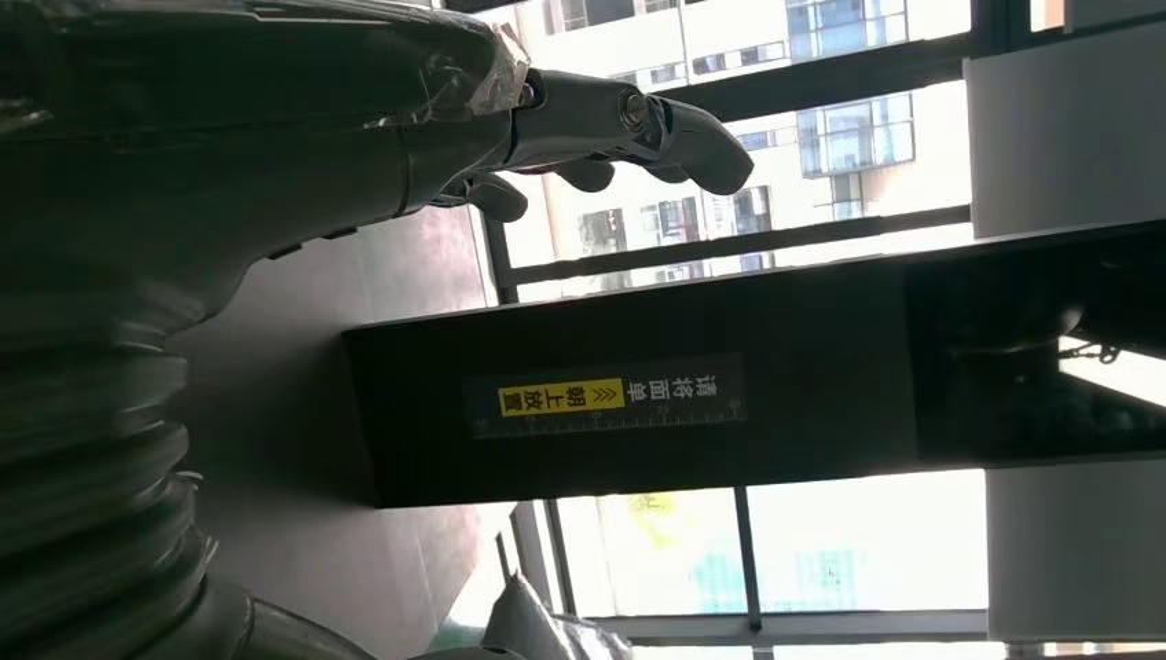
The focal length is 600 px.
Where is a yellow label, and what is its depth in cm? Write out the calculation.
Position in the image: (580, 395)
Edge pixels: (499, 402), (623, 392)
Size in the image = √((623 − 499)² + (402 − 392)²) = 124 px
Actual size ≈ 8.3 cm
Distance = focal length × actual size / size in the image = 600 × 8.3 / 124 = 40.2 cm
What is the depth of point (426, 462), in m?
0.409
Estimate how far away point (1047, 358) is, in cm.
32.7
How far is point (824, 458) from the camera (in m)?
0.359
